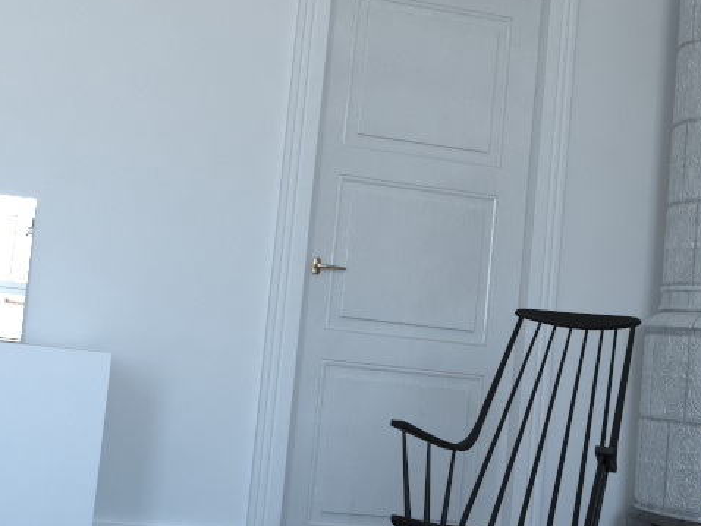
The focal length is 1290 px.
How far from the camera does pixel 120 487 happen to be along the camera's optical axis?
4656 mm

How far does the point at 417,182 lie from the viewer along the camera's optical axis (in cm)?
512

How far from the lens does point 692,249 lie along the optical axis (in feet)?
16.3

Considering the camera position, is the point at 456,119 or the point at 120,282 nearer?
the point at 120,282

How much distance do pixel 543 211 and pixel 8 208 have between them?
6.88 ft

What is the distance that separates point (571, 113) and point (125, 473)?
2.28m

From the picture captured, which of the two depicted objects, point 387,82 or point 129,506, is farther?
point 387,82

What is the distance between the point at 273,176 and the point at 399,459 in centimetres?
120

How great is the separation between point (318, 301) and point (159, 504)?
0.97 m

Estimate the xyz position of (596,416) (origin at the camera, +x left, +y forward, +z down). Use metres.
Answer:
(-0.97, 5.28, 0.61)

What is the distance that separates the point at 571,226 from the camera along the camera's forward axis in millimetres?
5276

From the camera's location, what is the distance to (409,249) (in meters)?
5.10

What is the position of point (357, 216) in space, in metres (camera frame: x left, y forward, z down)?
(-0.02, 5.04, -0.18)

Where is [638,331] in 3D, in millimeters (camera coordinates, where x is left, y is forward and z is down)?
(-1160, 5357, 274)

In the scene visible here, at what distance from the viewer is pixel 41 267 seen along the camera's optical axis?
459 centimetres

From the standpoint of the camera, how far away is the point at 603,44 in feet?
17.6

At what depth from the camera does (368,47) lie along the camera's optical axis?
508 cm

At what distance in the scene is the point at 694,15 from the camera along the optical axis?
5085mm

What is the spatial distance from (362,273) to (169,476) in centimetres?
107

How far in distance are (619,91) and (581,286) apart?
822 millimetres

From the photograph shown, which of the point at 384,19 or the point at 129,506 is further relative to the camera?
the point at 384,19
